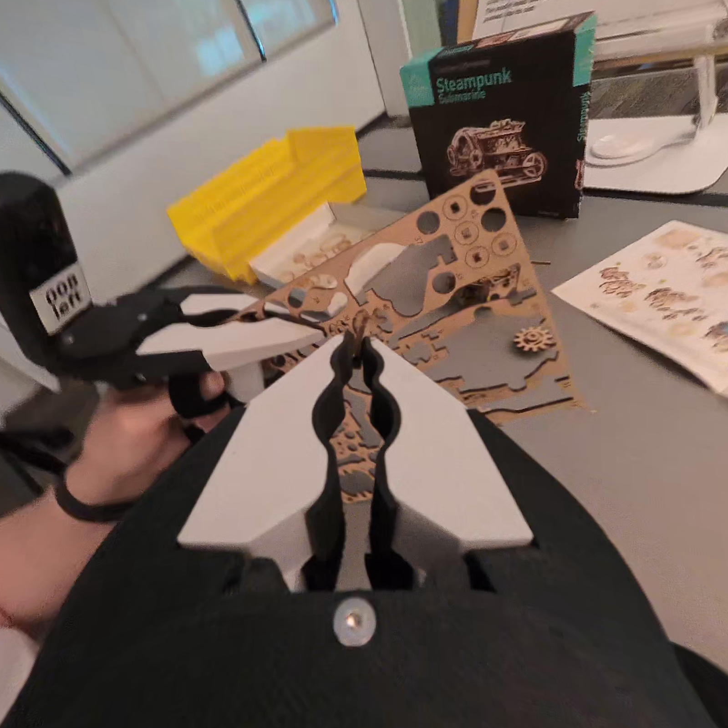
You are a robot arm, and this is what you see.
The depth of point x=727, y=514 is 21 centimetres.
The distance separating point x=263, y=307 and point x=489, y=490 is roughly 17 centimetres.
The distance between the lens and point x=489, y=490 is 7 centimetres.
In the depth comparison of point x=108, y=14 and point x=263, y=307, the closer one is point x=263, y=307.
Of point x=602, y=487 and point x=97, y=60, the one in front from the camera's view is point x=602, y=487.
